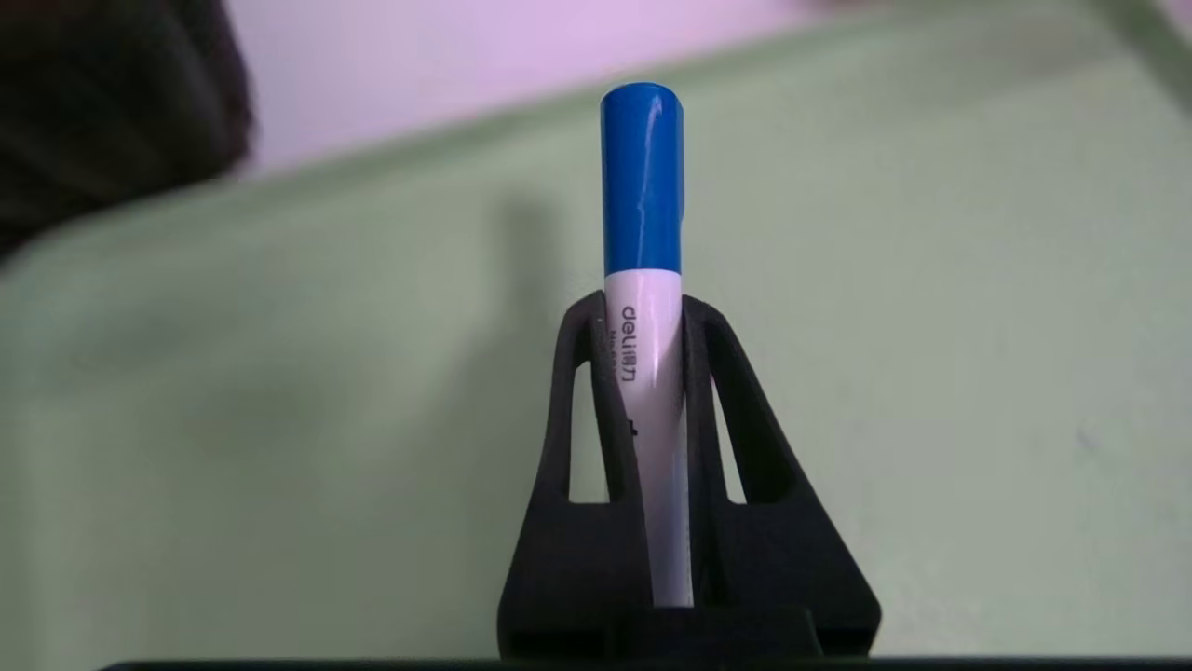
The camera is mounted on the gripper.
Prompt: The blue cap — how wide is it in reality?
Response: Roughly 1.6 cm.

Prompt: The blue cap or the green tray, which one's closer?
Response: The blue cap.

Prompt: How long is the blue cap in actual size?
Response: Roughly 3.7 cm.

